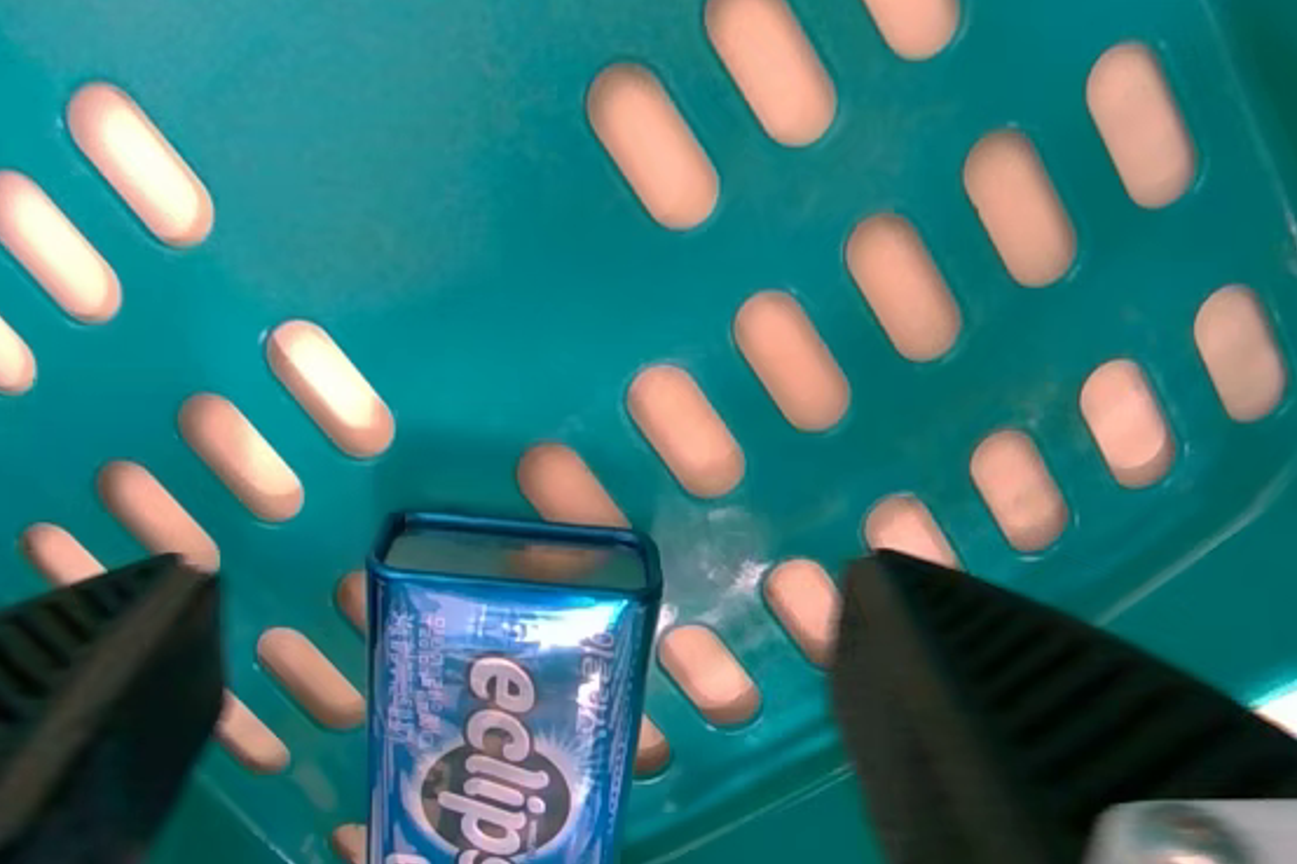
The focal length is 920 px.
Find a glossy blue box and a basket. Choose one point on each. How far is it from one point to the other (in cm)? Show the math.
Glossy blue box: at (509, 624), depth: about 12.6 cm
Basket: at (785, 261), depth: about 12.6 cm
Gap across the image: about 6.3 cm
Depth gap = 12.6 - 12.6 = 0.0 cm
Total distance = sqrt(gap across the image^2 + depth gap^2) = sqrt(6.3^2 + 0.0^2) = 6.3 cm
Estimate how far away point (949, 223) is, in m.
0.125
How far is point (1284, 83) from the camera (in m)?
0.113
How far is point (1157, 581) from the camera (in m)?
0.143
